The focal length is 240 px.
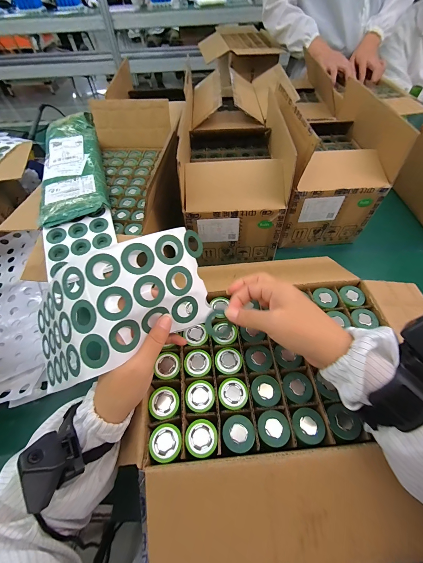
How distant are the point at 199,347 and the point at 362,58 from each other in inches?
40.67

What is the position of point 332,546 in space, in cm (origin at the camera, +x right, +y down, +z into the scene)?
(10.6, 23.1, 21.3)

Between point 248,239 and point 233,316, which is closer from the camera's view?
point 233,316

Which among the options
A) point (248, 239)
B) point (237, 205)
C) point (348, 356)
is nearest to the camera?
point (348, 356)

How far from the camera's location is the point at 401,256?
573 millimetres

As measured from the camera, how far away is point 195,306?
27.6cm

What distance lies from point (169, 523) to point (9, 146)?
827 millimetres

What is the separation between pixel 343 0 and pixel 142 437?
1.195 m

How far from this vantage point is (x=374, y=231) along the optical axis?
0.598 metres

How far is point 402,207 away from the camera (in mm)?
647

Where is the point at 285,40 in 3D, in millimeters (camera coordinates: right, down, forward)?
(248, -802, 812)

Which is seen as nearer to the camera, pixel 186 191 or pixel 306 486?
pixel 306 486

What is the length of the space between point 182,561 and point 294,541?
0.101 metres

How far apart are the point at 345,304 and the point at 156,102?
557 millimetres

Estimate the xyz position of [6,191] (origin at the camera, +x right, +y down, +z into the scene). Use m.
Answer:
(-0.535, -0.236, 0.637)

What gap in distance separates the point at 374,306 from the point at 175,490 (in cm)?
31.1

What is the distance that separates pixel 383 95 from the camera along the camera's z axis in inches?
28.25

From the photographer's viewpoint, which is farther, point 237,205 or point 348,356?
point 237,205

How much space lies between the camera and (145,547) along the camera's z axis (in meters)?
0.218

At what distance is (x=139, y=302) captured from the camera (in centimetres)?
23.8

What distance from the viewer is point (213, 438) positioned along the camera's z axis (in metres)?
0.245

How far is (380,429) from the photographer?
0.206 metres

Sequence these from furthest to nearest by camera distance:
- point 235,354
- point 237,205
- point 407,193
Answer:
point 407,193 → point 237,205 → point 235,354
